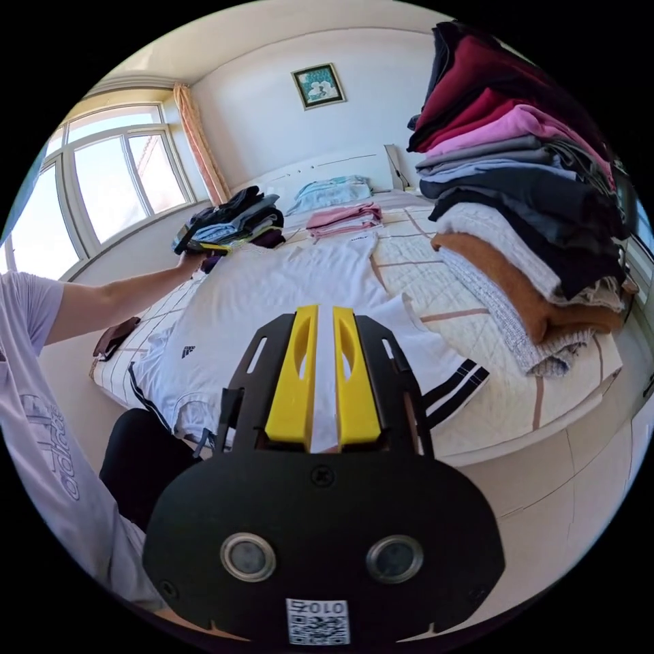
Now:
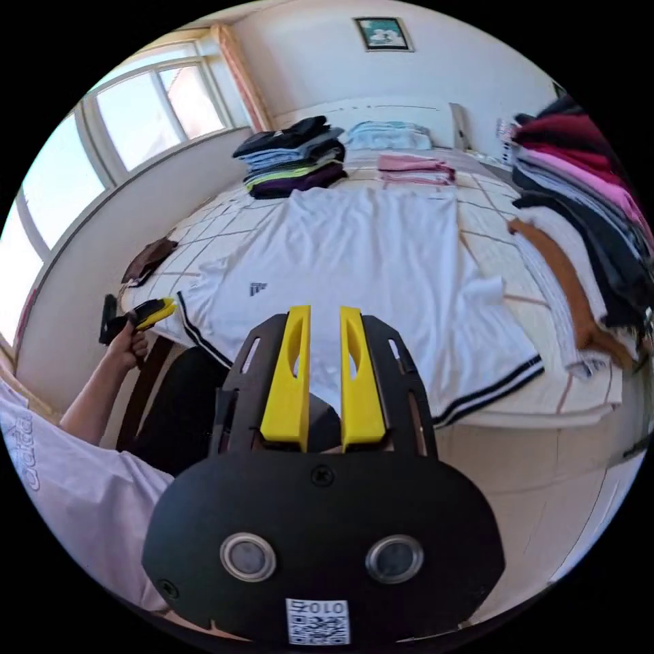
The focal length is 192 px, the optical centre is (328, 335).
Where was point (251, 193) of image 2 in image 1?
[202, 269]
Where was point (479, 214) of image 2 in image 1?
[403, 244]
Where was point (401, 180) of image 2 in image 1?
[329, 233]
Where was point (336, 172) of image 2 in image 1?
[274, 238]
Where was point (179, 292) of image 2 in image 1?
[131, 363]
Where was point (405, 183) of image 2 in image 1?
[333, 235]
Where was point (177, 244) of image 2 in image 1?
[139, 321]
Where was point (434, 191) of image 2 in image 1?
[359, 233]
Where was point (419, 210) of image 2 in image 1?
[337, 256]
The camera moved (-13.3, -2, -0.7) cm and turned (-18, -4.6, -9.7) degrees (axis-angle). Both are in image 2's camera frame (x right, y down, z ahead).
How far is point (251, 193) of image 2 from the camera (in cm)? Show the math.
In image 1: (202, 269)
Lens distortion: too large to triangulate
Estimated depth ≈ 71.7 cm
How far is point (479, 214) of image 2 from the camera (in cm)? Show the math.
In image 1: (403, 244)
Lens distortion: too large to triangulate
Estimated depth ≈ 38.1 cm
